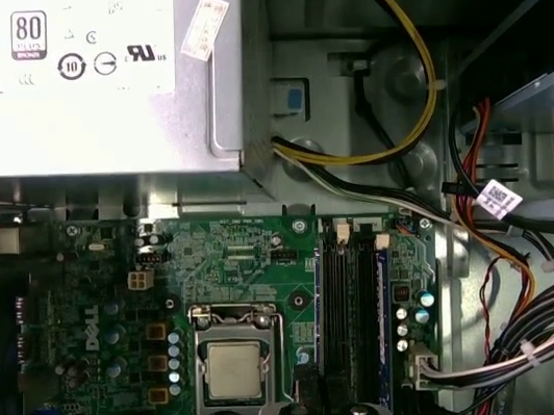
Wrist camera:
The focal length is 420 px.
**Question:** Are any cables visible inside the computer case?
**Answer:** Yes, several cables are visible inside the case.

**Question:** Where along the depth axis is the point at [310, 382], counting from the camera?
**Answer:** 13.2 centimetres

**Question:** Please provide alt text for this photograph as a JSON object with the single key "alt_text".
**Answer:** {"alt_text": "An overhead view of the inside of an open desktop computer, showing a green motherboard, a metal power supply and bundles of wires."}

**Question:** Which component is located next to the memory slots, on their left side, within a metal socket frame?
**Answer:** The processor is located to the left of the memory slots, within a metal socket frame.

**Question:** How far away from the viewer does the point at [73, 103] sit?
**Answer:** 10.2 centimetres

**Question:** Depth of the point at [72, 312] from the viewer?
**Answer:** 24.4 centimetres

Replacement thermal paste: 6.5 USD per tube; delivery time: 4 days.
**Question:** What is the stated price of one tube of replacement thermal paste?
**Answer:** The stated price is 6.5 USD per tube.

